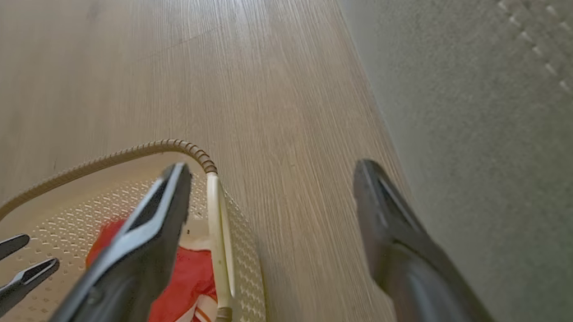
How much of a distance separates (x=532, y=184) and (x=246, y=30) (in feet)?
1.899

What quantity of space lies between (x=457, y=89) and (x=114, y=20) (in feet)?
2.591

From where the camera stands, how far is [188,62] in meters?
0.656

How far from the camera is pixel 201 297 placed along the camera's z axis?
41.4 centimetres

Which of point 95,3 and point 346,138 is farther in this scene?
point 95,3

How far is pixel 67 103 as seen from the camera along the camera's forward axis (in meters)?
0.717

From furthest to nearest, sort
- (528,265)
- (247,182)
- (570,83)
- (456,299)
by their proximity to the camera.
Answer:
(247,182)
(528,265)
(570,83)
(456,299)

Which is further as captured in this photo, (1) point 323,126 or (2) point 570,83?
(1) point 323,126

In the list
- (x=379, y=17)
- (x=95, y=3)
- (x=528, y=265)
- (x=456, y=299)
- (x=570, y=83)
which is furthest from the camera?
(x=95, y=3)

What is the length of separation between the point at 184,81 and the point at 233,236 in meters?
0.370

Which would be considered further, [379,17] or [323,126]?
[323,126]

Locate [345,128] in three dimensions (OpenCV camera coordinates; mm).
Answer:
(74, -41, 514)

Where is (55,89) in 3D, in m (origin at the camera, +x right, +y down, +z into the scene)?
(-0.439, -0.134, 0.748)

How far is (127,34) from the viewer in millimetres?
746

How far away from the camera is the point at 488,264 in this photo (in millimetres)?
173

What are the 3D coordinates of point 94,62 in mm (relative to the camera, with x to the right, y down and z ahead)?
(-362, -184, 742)

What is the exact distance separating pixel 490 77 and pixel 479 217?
60mm

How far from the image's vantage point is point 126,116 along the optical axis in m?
0.648

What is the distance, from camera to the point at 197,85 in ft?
2.059

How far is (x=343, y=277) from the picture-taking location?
0.442 m

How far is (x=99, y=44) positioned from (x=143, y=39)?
0.111 meters

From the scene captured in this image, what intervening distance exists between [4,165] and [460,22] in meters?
0.788

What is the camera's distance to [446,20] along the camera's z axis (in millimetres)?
157
